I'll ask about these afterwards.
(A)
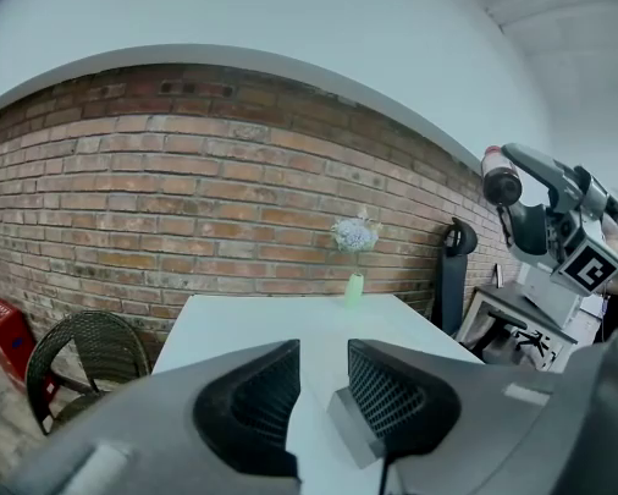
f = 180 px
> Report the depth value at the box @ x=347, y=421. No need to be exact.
about 212 mm
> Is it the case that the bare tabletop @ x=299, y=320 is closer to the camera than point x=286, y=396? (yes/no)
no
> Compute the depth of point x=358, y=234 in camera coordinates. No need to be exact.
about 503 mm
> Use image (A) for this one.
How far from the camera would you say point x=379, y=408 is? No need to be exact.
about 76 mm
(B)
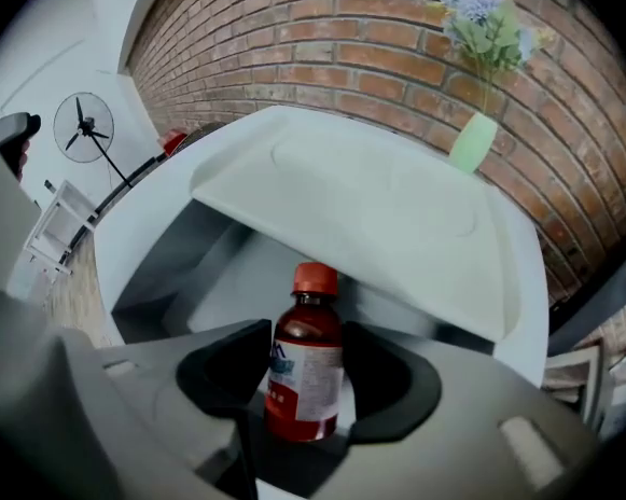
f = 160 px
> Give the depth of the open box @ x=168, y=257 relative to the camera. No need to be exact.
about 109 mm
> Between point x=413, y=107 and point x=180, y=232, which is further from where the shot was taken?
point x=413, y=107
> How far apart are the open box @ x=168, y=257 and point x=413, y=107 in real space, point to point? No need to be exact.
about 481 mm
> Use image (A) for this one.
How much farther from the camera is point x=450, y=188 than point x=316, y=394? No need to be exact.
about 450 mm
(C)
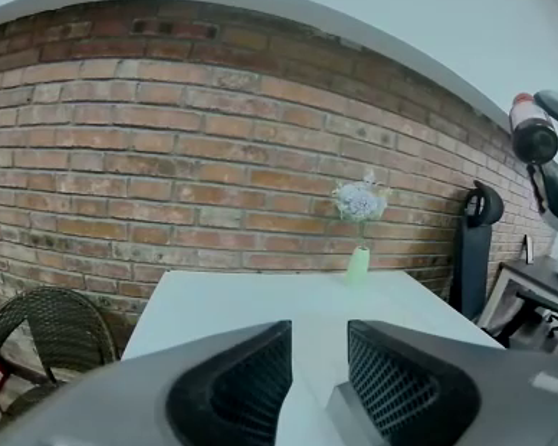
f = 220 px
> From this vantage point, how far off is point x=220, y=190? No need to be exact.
about 567 mm
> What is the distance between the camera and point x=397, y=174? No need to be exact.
about 632 mm
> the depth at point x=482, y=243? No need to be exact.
about 644 mm
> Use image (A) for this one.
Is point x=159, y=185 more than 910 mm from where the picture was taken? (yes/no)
no
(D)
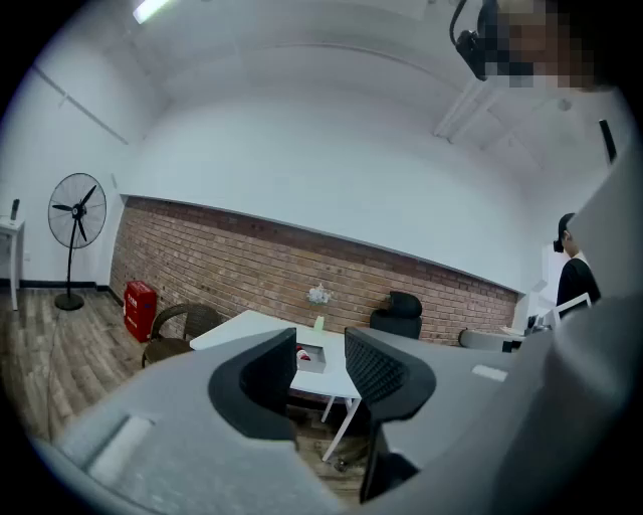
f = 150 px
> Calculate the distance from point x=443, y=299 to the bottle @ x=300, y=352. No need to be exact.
about 1292 mm
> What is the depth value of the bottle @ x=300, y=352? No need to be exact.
about 599 mm
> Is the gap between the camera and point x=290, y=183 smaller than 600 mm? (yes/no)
no
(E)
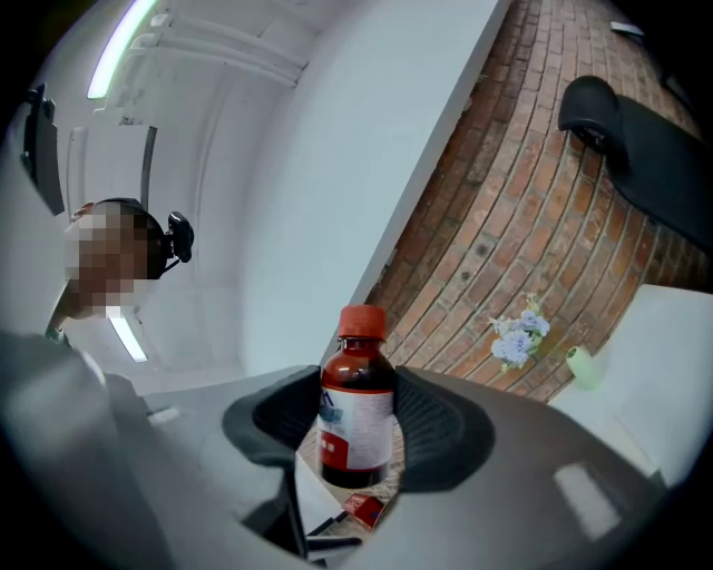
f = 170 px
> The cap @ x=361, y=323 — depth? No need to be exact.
about 92 mm
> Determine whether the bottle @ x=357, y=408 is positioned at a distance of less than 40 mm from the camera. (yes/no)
no
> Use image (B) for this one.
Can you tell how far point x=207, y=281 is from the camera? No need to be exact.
about 145 mm
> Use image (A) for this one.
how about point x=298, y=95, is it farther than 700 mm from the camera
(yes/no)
no
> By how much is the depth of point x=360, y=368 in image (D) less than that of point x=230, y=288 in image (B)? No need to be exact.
54 mm
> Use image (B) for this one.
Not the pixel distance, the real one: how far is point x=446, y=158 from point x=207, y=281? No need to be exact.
about 486 mm
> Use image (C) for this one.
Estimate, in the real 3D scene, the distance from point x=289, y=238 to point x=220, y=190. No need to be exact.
about 235 mm
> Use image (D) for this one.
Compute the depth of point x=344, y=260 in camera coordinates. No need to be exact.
about 1129 mm
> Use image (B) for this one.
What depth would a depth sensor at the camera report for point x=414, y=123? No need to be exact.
about 272 mm
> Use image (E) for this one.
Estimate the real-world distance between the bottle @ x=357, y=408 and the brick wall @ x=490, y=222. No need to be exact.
about 537 mm
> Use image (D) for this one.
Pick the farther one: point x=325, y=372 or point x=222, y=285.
point x=222, y=285
